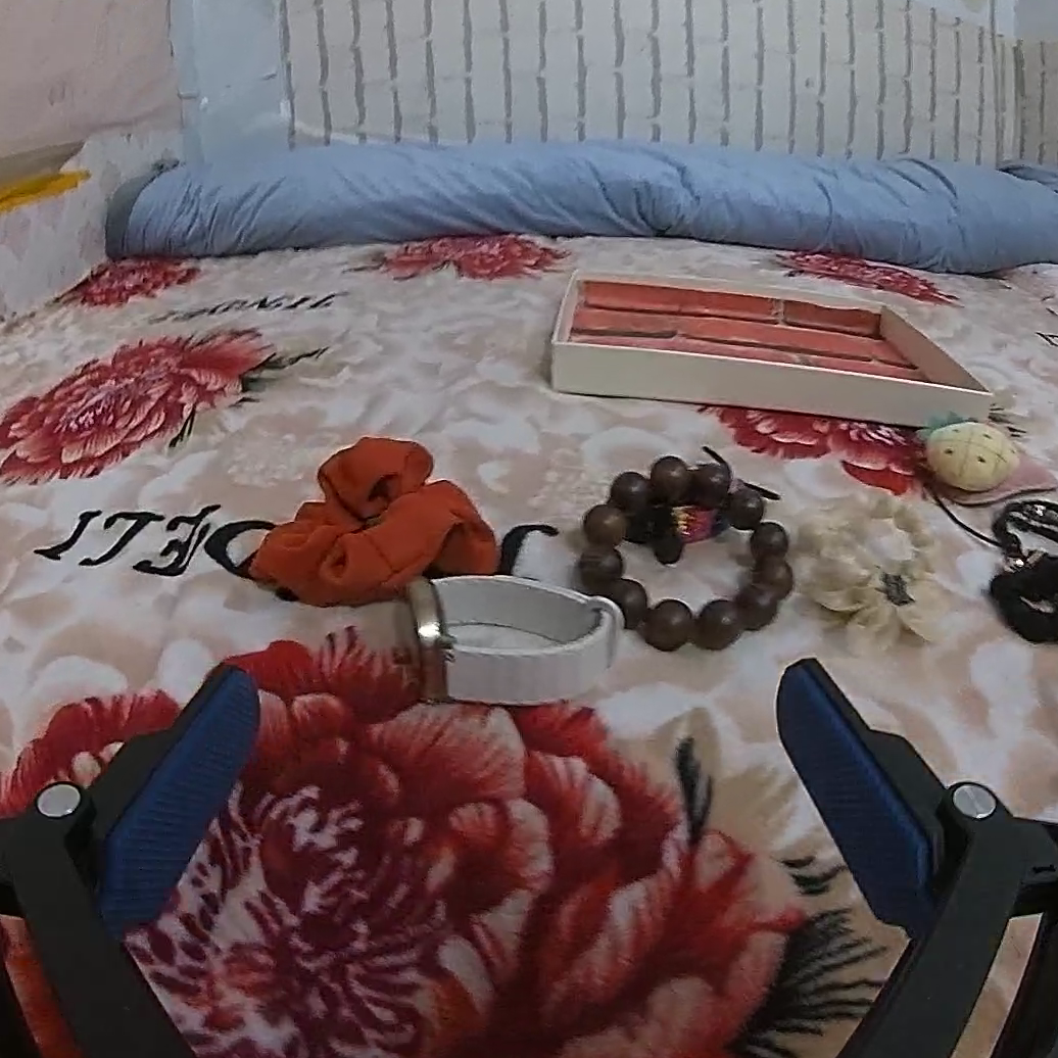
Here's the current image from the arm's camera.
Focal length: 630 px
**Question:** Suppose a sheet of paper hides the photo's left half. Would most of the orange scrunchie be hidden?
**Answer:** yes

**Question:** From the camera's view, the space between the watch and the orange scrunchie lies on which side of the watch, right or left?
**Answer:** left

